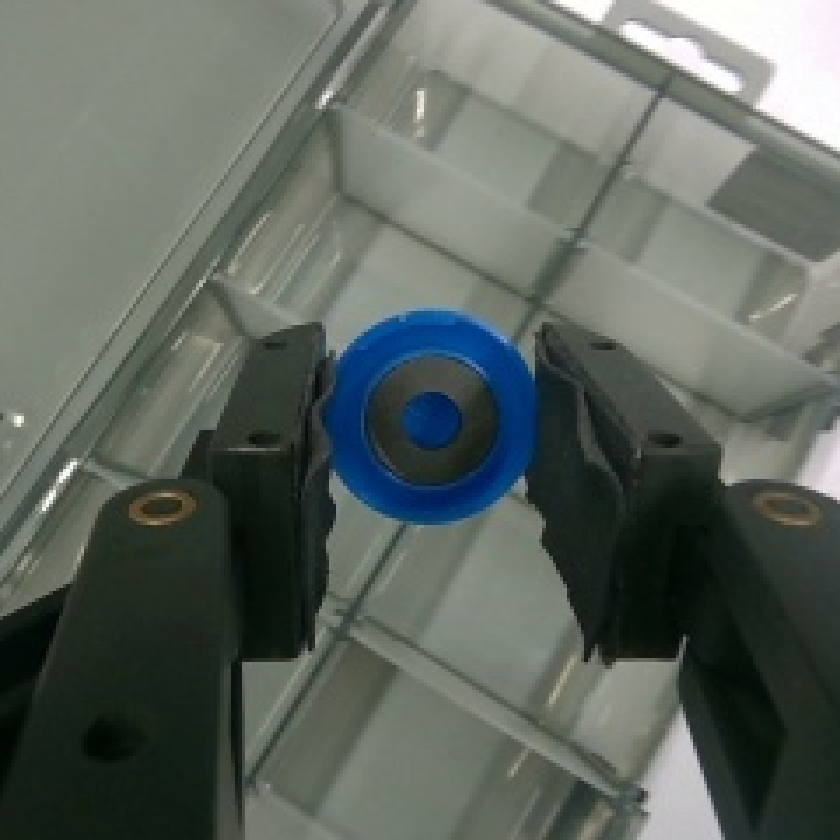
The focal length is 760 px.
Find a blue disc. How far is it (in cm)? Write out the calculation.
Position in the image: (428, 414)
Edge pixels: (430, 313), (430, 523)
Span in pixels = 523 - 313 = 210 px
True span ≈ 2.7 cm
Depth = focal length × true span / span in pixels = 760 × 2.7 / 210 = 9.8 cm
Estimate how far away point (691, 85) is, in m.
0.178
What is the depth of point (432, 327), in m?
0.093
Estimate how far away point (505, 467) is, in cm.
9.7
